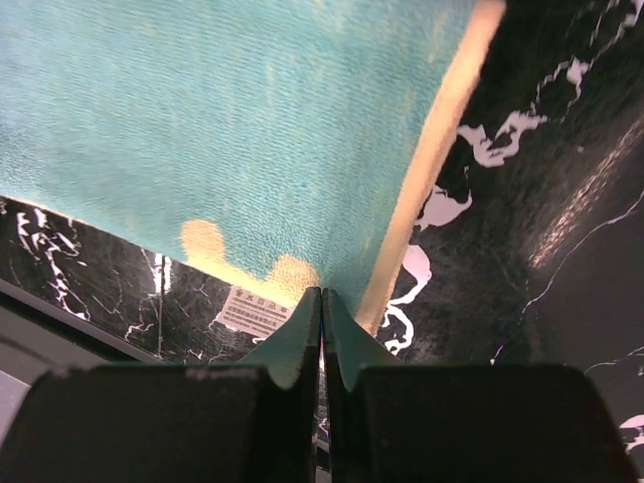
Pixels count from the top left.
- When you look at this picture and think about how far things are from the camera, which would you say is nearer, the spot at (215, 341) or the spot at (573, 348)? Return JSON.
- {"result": "spot at (573, 348)"}
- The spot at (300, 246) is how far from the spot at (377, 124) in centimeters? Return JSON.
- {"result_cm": 5.6}
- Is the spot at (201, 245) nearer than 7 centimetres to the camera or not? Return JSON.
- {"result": false}
